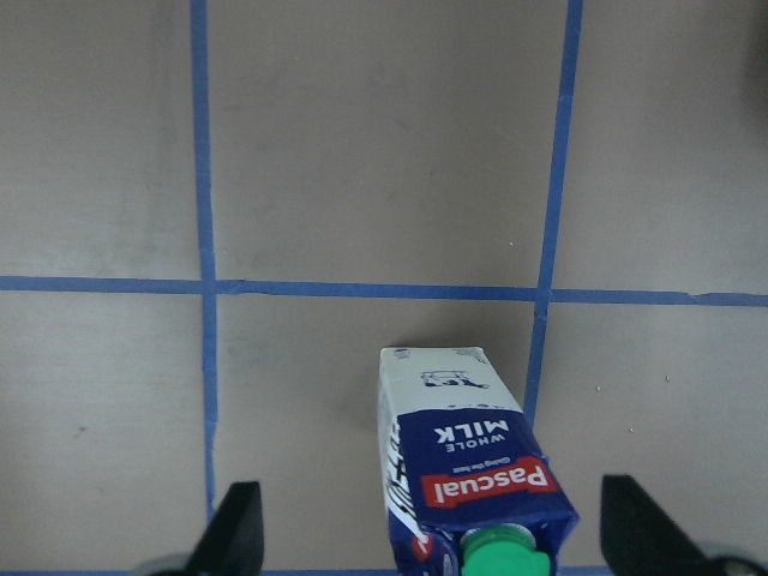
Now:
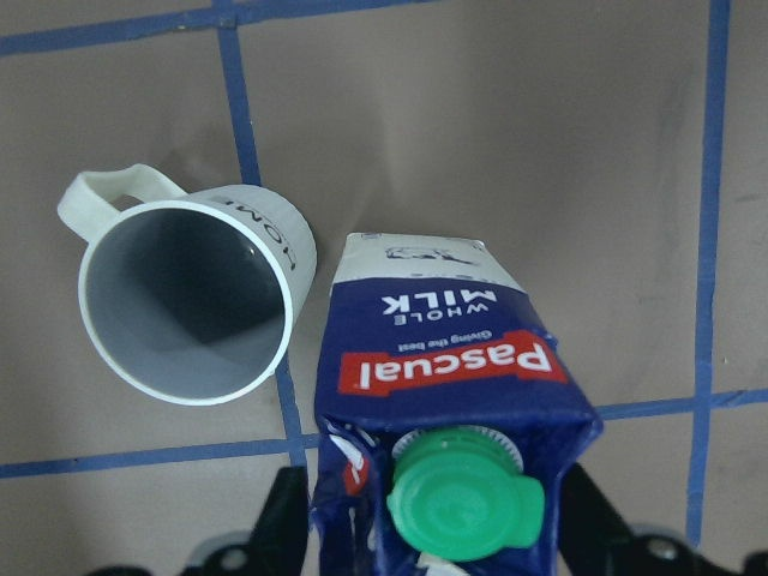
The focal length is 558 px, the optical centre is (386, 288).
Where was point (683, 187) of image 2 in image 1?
[177, 90]
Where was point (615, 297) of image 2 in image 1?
[124, 178]
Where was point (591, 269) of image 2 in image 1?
[102, 150]
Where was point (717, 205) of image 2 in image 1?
[207, 110]
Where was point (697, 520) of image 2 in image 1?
[213, 397]
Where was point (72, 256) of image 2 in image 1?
out of view
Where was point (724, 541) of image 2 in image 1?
[239, 420]
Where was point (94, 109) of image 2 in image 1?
out of view
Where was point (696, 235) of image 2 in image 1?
[191, 134]
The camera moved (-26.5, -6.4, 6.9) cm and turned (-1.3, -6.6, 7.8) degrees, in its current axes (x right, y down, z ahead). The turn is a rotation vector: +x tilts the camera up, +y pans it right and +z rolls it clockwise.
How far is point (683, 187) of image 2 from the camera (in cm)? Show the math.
Match in image 1: (177, 90)
Lens distortion: small
Corrected for the turn = (177, 90) rotated by (1.3, 6.6, -7.8) degrees = (221, 109)
Disparity in x = 221 − 683 = -462 px
Pixels from centre = 221 − 386 = -165 px
Depth = (focal length × move right − pixels from centre × move ahead) / disparity = (558 × (-26.5) − (-165) × 6.9) / (-462) = (-14787 − (-1138.5)) / (-462) = -13648.5 / (-462) = 29.5 cm
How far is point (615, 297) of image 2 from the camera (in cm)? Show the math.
Match in image 1: (124, 178)
Lens distortion: small
Corrected for the turn = (124, 178) rotated by (1.3, 6.6, -7.8) degrees = (185, 201)
Disparity in x = 185 − 615 = -430 px
Pixels from centre = 185 − 386 = -201 px
Depth = (focal length × move right − pixels from centre × move ahead) / disparity = (558 × (-26.5) − (-201) × 6.9) / (-430) = (-14787 − (-1386.9)) / (-430) = -13400.1 / (-430) = 31.2 cm
